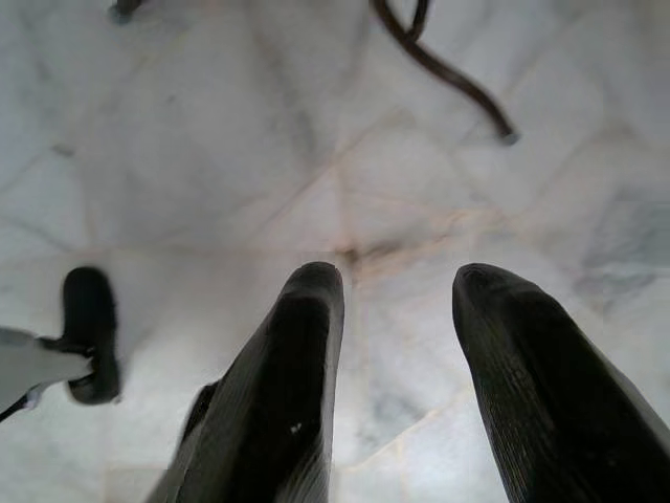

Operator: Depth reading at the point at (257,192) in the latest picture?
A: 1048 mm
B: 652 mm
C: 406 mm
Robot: B
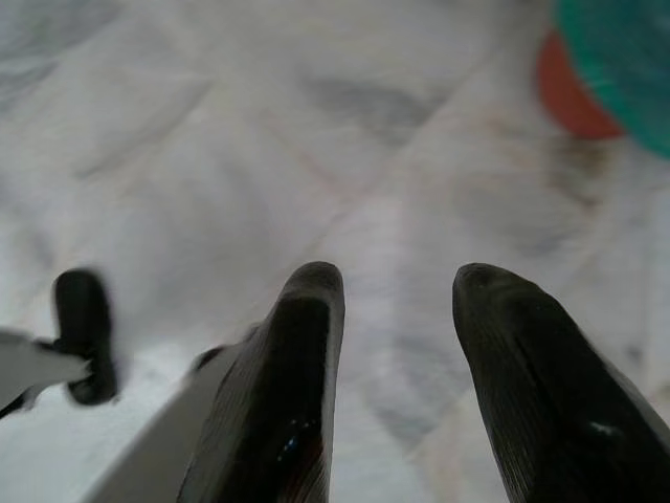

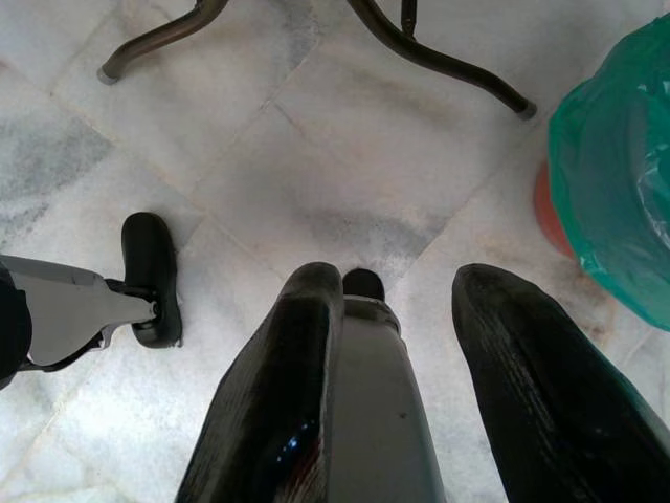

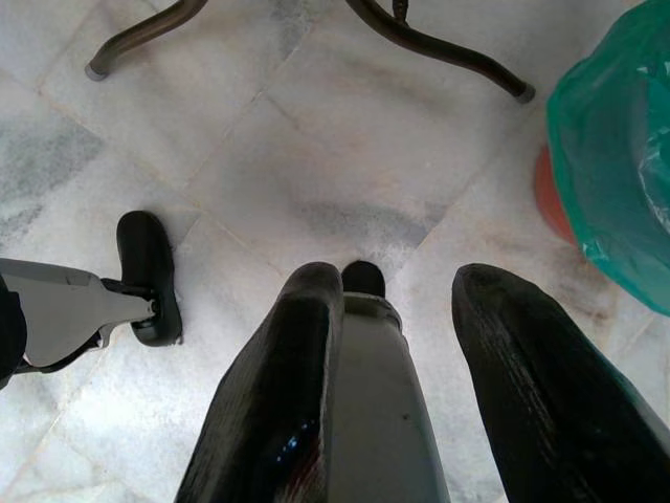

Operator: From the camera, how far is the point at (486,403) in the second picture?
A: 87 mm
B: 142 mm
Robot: A
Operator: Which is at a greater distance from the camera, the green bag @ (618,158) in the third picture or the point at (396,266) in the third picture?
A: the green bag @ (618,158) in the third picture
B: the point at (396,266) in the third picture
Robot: B
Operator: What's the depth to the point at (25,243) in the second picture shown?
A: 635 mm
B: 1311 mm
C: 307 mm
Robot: A
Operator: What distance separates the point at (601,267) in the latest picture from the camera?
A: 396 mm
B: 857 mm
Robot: A
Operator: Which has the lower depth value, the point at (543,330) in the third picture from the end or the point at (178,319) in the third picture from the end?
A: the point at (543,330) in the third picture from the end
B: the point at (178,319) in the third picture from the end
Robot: A
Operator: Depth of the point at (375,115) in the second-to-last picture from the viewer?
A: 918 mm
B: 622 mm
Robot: B
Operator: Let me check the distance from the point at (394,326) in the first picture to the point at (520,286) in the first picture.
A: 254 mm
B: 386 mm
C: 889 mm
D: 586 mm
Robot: D
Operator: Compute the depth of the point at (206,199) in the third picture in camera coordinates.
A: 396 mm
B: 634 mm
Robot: B
